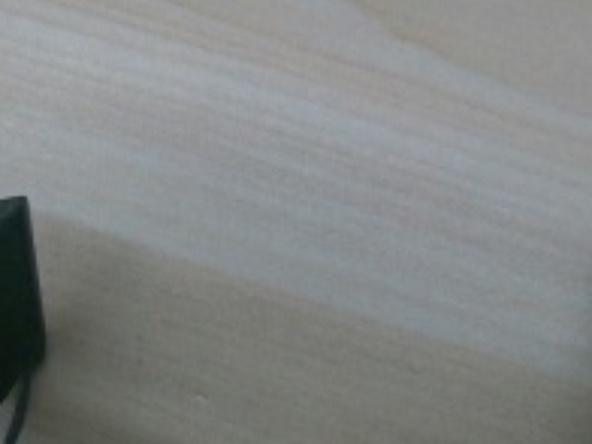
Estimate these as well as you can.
Question: Could you check if the spot at (x=415, y=4) is closer to the camera than 70 mm? Return JSON.
Answer: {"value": false}

Question: Check whether the distance from the camera to the spot at (x=249, y=397) exceeds 50 mm. Return JSON.
Answer: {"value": true}

Question: Give me the depth of the spot at (x=321, y=37). Answer in mm. Roughly is fine. Return JSON.
Answer: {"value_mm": 121}

Question: Taking 200 mm as the threshold, is the spot at (x=360, y=385) beyond it from the camera? Return JSON.
Answer: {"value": false}

Question: How far from the camera would you say the spot at (x=92, y=306) is? Answer in mm. Roughly is fine. Return JSON.
Answer: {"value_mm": 101}

